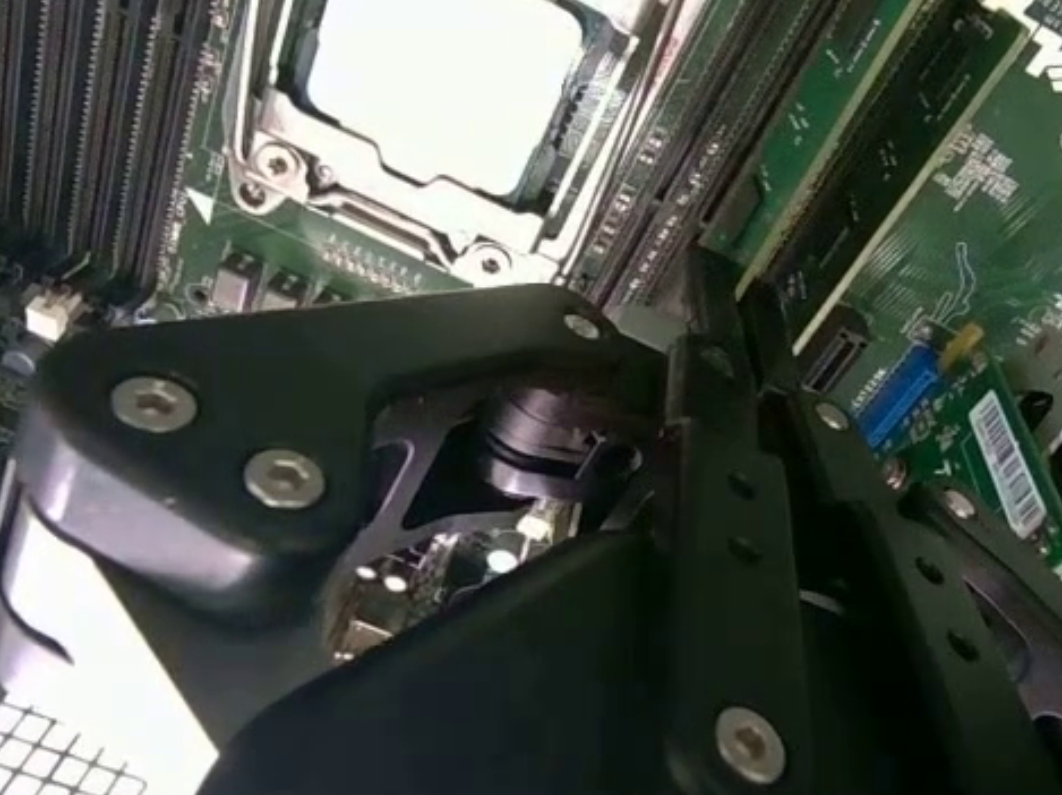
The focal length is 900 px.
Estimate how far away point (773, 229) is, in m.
0.157
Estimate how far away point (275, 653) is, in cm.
7.1
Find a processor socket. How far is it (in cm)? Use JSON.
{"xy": [476, 5], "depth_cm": 15.6}
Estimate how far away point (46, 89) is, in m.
0.178
